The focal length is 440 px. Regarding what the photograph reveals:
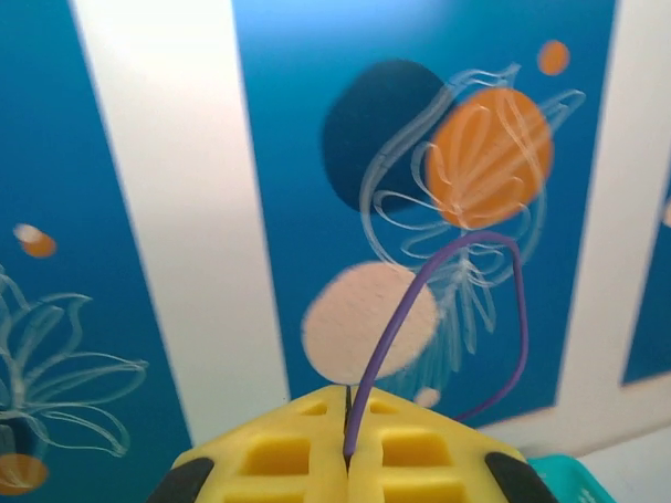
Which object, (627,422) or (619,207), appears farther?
(627,422)

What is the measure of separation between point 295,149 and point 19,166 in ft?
0.797

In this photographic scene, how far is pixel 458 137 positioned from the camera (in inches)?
18.54

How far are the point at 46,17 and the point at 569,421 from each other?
2.819ft

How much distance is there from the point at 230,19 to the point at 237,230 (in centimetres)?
19.5

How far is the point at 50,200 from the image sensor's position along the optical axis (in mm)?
395

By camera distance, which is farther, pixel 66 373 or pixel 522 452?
pixel 522 452

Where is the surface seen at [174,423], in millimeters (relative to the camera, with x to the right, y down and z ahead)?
(-191, 204, 517)

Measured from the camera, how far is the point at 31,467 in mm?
491

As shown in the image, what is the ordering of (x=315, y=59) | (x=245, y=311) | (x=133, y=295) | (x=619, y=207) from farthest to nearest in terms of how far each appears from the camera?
(x=619, y=207)
(x=245, y=311)
(x=133, y=295)
(x=315, y=59)

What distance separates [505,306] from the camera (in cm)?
58.0

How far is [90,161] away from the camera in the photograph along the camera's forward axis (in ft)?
1.281

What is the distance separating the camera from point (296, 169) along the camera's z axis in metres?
0.440

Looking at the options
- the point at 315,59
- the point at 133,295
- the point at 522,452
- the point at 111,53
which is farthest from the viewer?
the point at 522,452

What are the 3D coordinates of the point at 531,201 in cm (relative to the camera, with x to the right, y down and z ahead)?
(24.0, -6.1, 52.7)

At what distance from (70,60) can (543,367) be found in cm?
68.9

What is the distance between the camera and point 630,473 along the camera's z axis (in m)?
0.704

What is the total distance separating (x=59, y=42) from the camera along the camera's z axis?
35.2 centimetres

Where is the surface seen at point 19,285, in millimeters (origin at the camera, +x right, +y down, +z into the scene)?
(-301, 33, 415)

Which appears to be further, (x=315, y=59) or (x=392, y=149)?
(x=392, y=149)

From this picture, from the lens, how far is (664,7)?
473 mm

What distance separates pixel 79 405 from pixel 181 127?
1.063 feet

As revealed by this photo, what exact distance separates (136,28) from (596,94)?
48.8 cm
